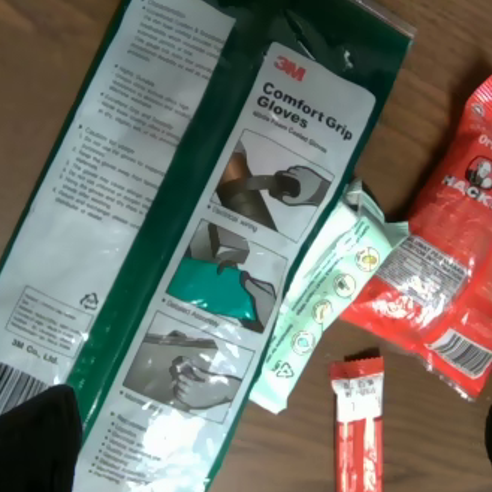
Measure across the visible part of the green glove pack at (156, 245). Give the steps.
Physical size ≈ 12.6 cm
Opposite edges: (36, 187), (277, 304)
Size in the image = √((277 − 36)² + (304 − 187)²) = 268 px
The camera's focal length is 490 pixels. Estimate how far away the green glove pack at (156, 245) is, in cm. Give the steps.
Depth = focal length × physical size / size in the image = 490 × 12.6 / 268 = 23.0 cm
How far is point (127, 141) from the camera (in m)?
0.231
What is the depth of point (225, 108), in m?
0.231
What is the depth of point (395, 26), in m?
0.257
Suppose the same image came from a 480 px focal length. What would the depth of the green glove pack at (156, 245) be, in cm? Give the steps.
Depth = focal length × physical size / size in the image = 480 × 12.6 / 268 = 22.6 cm
